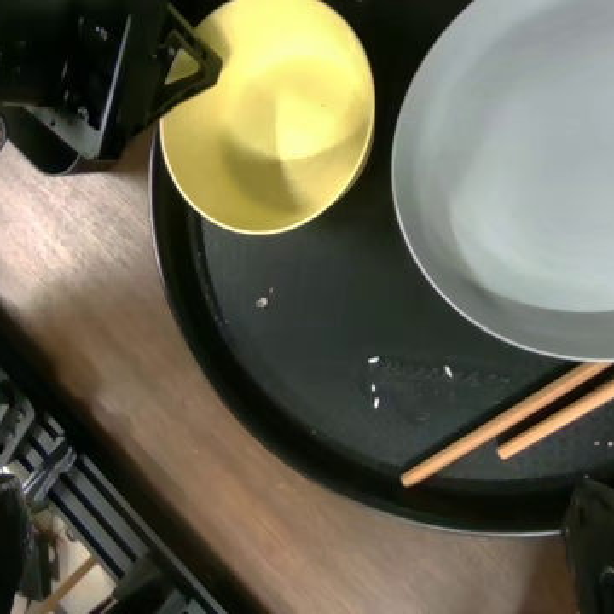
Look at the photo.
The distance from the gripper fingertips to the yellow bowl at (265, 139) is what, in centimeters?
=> 27.0cm
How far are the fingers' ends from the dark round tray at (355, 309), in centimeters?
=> 23.0cm
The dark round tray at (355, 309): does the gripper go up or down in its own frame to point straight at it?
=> down
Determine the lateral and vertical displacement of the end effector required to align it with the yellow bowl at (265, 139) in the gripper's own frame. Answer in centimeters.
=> left by 1.6cm, up by 2.5cm
